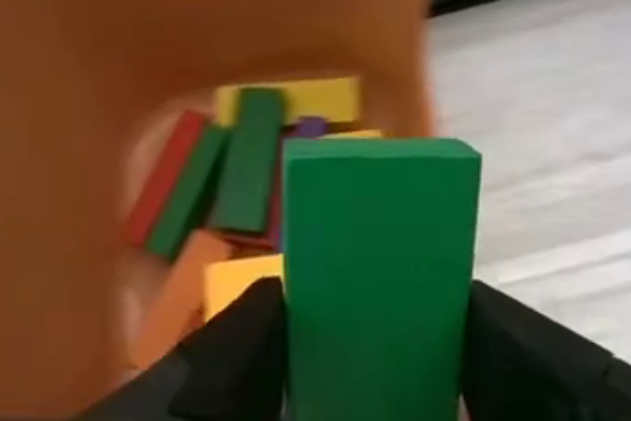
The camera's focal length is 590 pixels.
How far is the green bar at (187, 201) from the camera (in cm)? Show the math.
Actual span ≈ 7.1 cm
Opposite edges: (161, 256), (223, 130)
Span in pixels = √((223 - 161)² + (256 - 130)²) = 140 px
Depth = focal length · actual span / span in pixels = 590 · 7.1 / 140 = 29.9 cm
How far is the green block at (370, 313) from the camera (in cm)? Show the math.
Actual span ≈ 2.8 cm
Opposite edges: (289, 313), (464, 313)
Span in pixels = 464 - 289 = 175 px
Depth = focal length · actual span / span in pixels = 590 · 2.8 / 175 = 9.4 cm
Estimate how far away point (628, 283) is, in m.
0.273
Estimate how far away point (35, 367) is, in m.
0.250
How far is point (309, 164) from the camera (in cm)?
8.9
